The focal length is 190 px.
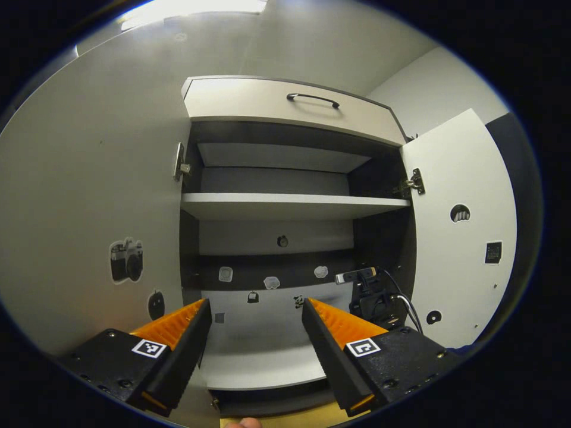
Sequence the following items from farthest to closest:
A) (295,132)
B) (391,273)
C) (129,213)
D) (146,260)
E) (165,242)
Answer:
(391,273)
(295,132)
(165,242)
(146,260)
(129,213)

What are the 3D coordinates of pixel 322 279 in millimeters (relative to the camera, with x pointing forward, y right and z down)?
(547, 120, 225)

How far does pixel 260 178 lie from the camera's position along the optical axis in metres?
0.55

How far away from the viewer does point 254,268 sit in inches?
19.79

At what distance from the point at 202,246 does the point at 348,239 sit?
446 mm

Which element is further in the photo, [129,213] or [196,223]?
[196,223]

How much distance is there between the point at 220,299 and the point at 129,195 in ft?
1.54

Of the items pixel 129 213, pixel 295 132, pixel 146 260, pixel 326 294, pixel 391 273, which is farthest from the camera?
pixel 326 294

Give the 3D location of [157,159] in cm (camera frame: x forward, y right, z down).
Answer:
(15.5, -12.9, -6.6)

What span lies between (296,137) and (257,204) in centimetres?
17.9

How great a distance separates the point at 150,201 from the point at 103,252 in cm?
8.6

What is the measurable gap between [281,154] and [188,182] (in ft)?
0.80

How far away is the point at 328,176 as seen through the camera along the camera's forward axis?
60.6 cm

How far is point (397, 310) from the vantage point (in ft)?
1.23

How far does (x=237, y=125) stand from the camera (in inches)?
11.59

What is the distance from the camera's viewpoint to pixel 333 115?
327 mm

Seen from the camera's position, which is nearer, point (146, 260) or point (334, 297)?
point (146, 260)

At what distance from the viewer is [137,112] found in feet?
0.31

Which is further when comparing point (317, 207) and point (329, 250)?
point (329, 250)

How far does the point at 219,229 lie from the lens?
0.49m

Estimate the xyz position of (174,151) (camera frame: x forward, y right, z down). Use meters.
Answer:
(0.206, -0.142, -0.096)

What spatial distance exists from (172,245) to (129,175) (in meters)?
0.13

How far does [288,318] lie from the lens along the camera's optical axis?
505 millimetres
